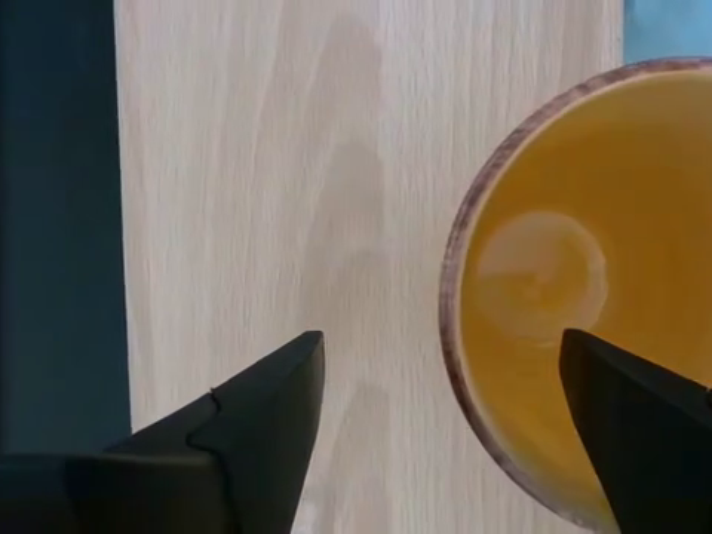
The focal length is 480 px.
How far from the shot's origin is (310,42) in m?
0.19

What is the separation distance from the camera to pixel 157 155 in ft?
0.64

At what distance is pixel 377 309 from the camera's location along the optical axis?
0.19 meters

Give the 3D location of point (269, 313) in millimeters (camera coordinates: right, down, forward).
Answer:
(-33, 18, 192)

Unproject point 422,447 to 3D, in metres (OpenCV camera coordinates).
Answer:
(0.026, 0.071, 0.186)

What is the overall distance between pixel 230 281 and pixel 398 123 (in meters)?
0.09

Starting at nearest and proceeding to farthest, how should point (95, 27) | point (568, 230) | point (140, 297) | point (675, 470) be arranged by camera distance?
point (675, 470) < point (568, 230) < point (140, 297) < point (95, 27)

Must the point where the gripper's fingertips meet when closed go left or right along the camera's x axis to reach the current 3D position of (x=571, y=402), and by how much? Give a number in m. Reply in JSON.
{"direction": "right", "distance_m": 0.024}

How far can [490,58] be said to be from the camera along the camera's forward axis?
0.18 m

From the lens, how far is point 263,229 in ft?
0.63

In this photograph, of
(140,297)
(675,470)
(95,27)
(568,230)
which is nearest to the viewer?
(675,470)

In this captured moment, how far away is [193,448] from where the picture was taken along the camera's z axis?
0.198 ft

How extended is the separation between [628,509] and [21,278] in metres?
0.28

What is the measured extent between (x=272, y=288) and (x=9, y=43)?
0.19m

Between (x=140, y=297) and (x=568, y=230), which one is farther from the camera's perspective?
(x=140, y=297)

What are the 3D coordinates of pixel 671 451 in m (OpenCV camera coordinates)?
(0.046, 0.027, 0.065)

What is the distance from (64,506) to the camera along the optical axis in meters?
0.04

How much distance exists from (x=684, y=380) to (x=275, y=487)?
2.71 inches

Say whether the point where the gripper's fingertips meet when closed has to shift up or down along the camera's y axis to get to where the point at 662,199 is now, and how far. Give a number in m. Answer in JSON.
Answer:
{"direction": "up", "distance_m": 0.040}

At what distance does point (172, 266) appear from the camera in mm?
195

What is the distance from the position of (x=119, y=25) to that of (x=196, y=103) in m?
0.04

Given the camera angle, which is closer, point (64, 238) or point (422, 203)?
point (422, 203)

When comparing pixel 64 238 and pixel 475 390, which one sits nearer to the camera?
pixel 475 390

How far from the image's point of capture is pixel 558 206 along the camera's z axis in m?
0.17

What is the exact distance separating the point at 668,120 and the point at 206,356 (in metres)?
0.17

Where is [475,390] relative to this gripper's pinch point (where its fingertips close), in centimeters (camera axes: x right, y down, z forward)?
(0.1, 0.1, -2.5)

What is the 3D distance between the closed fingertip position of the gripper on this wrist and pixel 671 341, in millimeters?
84
